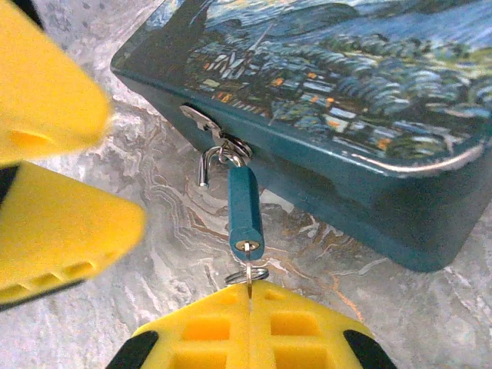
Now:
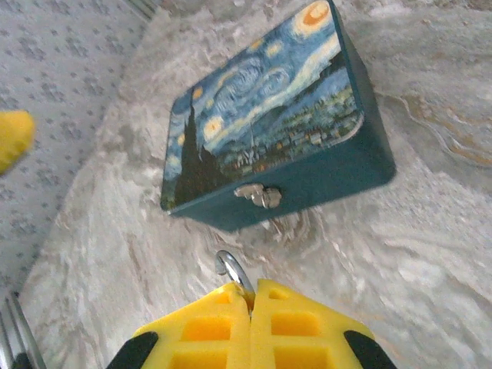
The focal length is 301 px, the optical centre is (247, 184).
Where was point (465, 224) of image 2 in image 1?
out of view
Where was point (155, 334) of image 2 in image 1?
on the gripper
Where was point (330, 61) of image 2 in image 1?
out of view
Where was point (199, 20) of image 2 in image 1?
out of view
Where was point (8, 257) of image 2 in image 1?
out of view
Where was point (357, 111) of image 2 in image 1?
moved
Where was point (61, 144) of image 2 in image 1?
out of view
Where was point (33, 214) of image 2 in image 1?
out of view
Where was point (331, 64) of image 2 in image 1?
out of view
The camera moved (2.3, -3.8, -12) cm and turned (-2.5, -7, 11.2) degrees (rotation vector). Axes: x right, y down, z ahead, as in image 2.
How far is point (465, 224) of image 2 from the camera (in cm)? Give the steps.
In image 1: out of view, so can't triangulate
Estimated depth ≈ 17.6 cm
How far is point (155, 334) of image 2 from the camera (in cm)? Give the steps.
In image 1: it moves with the camera, so can't triangulate
Estimated depth ≈ 6.4 cm
